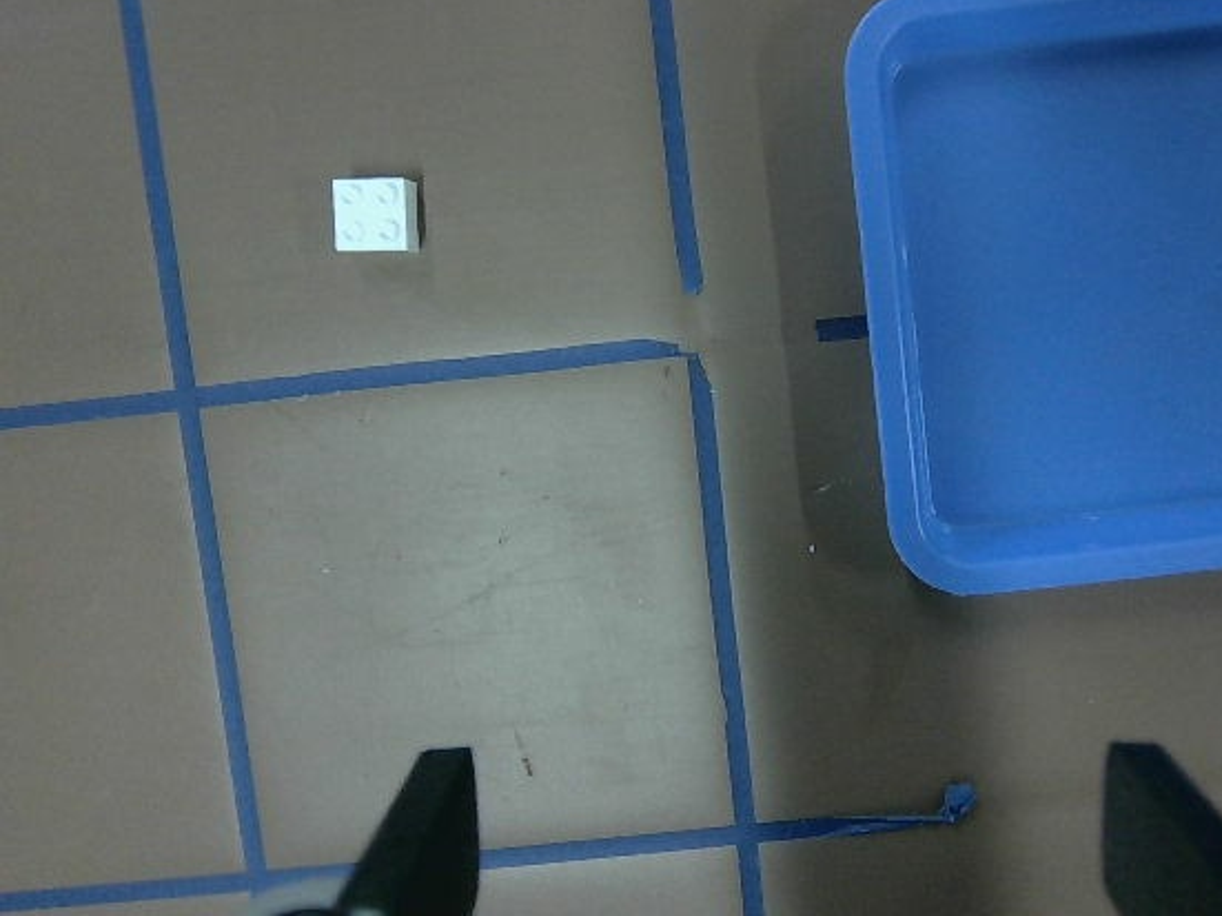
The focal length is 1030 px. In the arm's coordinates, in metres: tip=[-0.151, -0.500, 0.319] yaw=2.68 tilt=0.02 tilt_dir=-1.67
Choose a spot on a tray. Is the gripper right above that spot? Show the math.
Tray: at (1136, 174)
Spot straight below the gripper: (748, 450)
Gap right in the image ≈ 0.180 m
Gap up in the image ≈ 0.126 m
Image right, in the arm's axes = (cos(yaw), sin(yaw)) = (cos(2.68), sin(2.68)) = (-0.895, 0.445)
Image up, in the arm's axes = (-sin(yaw), cos(yaw)) = (-0.445, -0.895)
Move = gap right × image right + gap up × image up = 0.180 × (-0.895, 0.445) + 0.126 × (-0.445, -0.895) = (-0.217, -0.033) m
Goal = tip + move = (-0.151, -0.500) + (-0.217, -0.033) = (-0.368, -0.533) m
Length of the move = √((-0.217)² + (-0.033)²) = 0.219 m
Lined up (within 0.02 m)? 0.219 ≥ 0.02, so no
